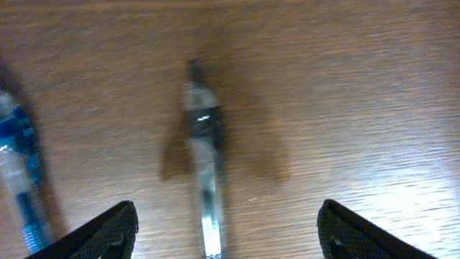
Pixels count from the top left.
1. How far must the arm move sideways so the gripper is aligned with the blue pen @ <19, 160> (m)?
0.098 metres to the left
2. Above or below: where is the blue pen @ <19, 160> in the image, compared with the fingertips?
above
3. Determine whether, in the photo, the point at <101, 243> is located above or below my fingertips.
below
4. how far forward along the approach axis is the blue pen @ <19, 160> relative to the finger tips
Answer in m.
~0.019 metres
